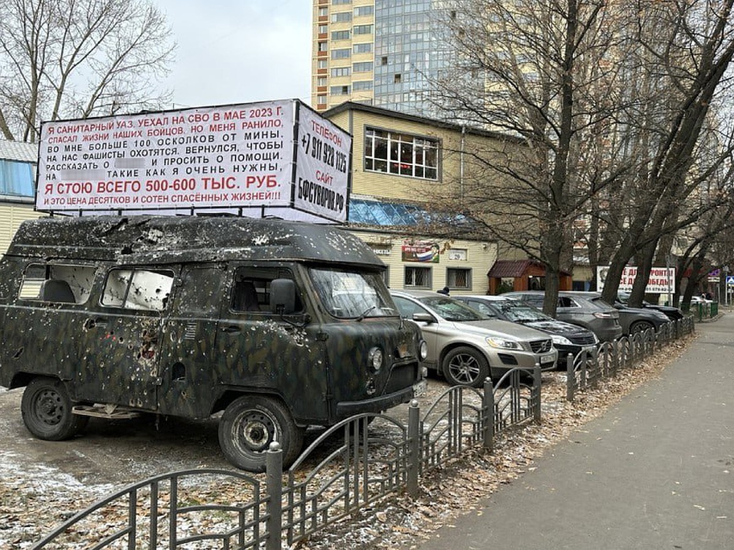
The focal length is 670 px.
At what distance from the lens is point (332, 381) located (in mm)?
5926

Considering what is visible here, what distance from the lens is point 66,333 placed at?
23.1 ft

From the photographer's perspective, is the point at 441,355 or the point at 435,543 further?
the point at 441,355

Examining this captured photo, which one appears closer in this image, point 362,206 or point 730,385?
point 730,385

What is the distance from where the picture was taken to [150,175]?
7.70 m

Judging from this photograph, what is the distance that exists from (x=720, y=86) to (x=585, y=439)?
1583cm

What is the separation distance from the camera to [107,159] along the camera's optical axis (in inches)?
315

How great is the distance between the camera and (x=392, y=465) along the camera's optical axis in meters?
5.40

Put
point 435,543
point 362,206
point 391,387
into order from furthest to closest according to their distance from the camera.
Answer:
point 362,206 → point 391,387 → point 435,543

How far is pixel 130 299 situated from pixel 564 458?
4.85 metres

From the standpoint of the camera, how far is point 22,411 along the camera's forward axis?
7457 millimetres

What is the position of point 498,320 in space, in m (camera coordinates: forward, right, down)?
(12.52, 2.45, 0.85)

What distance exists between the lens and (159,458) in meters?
6.71

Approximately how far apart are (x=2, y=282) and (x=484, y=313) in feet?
29.1

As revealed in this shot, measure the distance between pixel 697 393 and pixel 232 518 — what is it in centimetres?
959

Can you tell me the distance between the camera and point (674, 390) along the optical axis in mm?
12117

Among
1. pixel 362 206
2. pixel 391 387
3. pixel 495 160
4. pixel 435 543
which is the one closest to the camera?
pixel 435 543

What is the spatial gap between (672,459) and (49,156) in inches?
318

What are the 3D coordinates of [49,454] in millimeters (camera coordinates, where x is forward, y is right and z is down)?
(6777, -3201, 1812)

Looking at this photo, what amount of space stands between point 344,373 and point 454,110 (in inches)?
463

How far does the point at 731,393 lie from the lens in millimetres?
11734

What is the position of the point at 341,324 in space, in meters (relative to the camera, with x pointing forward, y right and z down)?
(6.19, -0.23, 0.46)

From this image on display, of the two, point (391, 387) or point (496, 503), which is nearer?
point (496, 503)
